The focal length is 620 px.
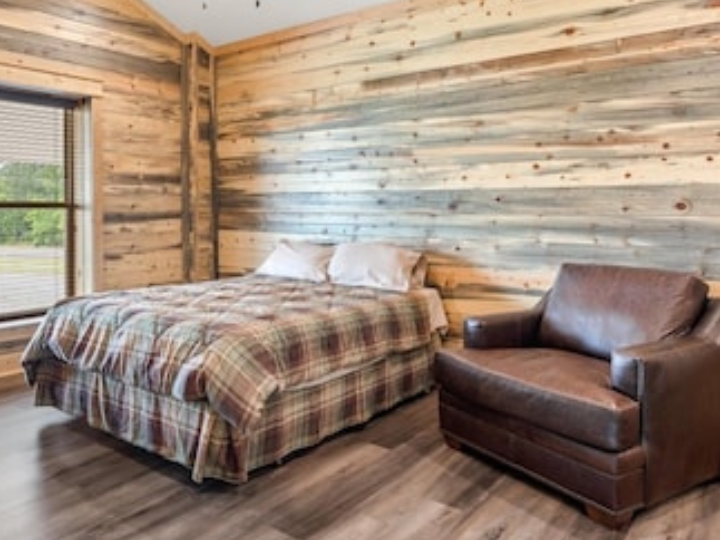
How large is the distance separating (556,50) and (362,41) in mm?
1509

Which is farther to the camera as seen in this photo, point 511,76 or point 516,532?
point 511,76

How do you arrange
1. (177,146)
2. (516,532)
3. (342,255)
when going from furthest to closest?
(177,146) > (342,255) > (516,532)

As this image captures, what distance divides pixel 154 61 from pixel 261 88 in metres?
0.94

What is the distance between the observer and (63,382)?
11.4 feet

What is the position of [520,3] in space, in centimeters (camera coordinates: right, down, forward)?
(100, -169, 383)

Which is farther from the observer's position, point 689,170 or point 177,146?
point 177,146

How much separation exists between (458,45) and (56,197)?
10.5 ft

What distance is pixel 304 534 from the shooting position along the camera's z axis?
245 centimetres

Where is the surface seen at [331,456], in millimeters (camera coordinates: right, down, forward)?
(-156, 883, 3171)

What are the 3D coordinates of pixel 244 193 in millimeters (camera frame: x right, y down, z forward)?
(-1046, -700, 5450)

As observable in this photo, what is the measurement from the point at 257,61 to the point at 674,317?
3.80 meters

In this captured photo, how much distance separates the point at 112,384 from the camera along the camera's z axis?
125 inches

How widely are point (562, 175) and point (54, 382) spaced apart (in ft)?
10.5

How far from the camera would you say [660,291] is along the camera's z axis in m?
3.07

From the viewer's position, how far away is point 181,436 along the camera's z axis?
2853 millimetres

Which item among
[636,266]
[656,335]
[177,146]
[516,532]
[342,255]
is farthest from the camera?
[177,146]

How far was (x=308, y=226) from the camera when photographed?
5063mm

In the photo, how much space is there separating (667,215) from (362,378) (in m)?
1.86

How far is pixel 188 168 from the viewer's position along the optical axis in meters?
5.43

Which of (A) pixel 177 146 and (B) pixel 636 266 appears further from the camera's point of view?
(A) pixel 177 146

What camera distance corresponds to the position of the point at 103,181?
472 cm

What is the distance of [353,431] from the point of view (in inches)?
138
